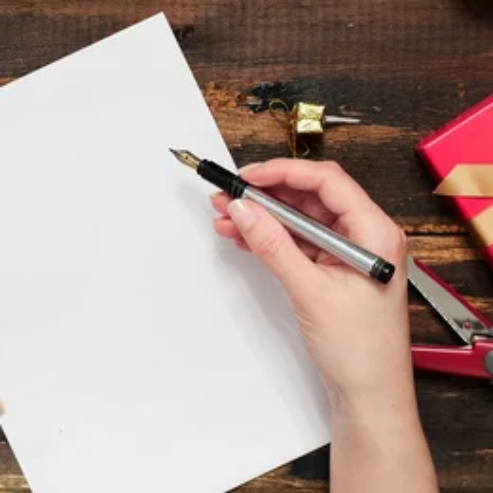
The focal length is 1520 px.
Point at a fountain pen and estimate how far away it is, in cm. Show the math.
Pixel: (291, 219)
Opposite edges: (169, 148), (393, 275)
Apparent size = √((393 − 169)² + (275 − 148)²) = 257 px
True size ≈ 15.0 cm
Depth = focal length × true size / apparent size = 1520 × 15.0 / 257 = 88.7 cm
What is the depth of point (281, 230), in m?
0.892
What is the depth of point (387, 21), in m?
0.965
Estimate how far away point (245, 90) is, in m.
0.965
